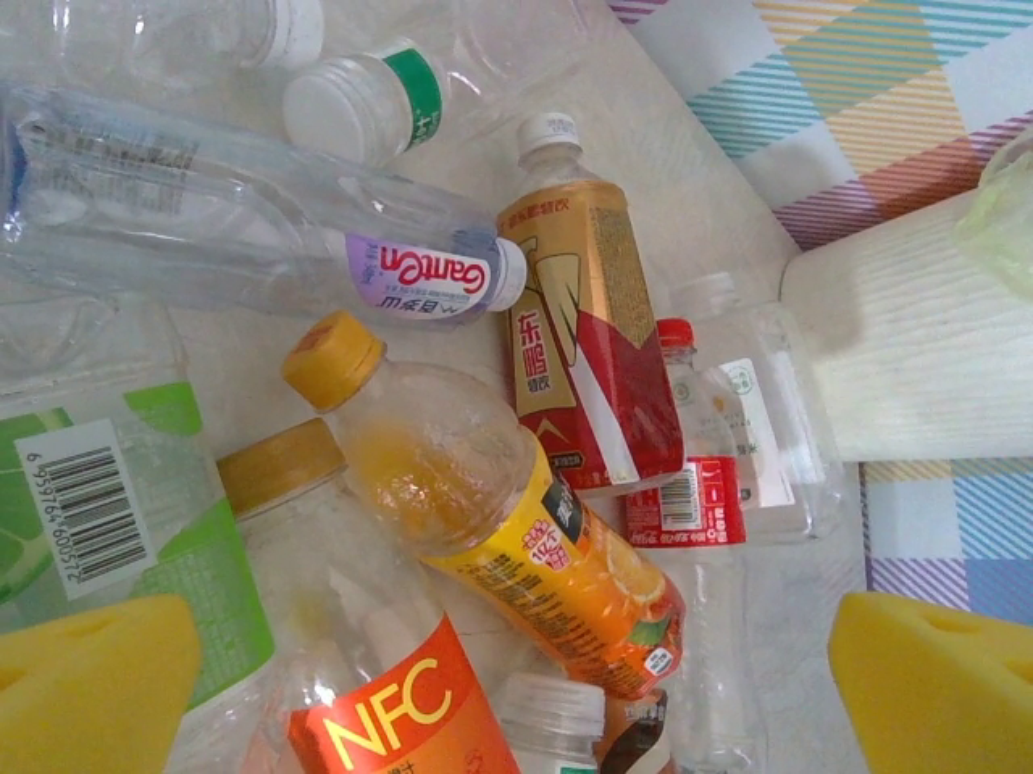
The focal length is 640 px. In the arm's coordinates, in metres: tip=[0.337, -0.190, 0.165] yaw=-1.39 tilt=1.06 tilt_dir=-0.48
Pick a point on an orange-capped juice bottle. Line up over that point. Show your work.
Orange-capped juice bottle: at (485, 516)
Going straight down, the gripper lands at: (237, 615)
Error right in the image ≈ 0.084 m
Error up in the image ≈ 0.029 m
Image right, in the arm's axes = (cos(yaw), sin(yaw)) = (cos(-1.39), sin(-1.39)) = (0.180, -0.984)
Image up, in the arm's axes = (-sin(yaw), cos(yaw)) = (0.984, 0.180)
Move = error right × image right + error up × image up = 0.084 × (0.180, -0.984) + 0.029 × (0.984, 0.180) = (0.044, -0.077) m
Target = tip + move = (0.337, -0.190) + (0.044, -0.077) = (0.381, -0.267) m
Distance to move = √(0.044² + (-0.077)²) = 0.089 m
Lined up to begin with (within 0.02 m)? 0.089 ≥ 0.02, so no
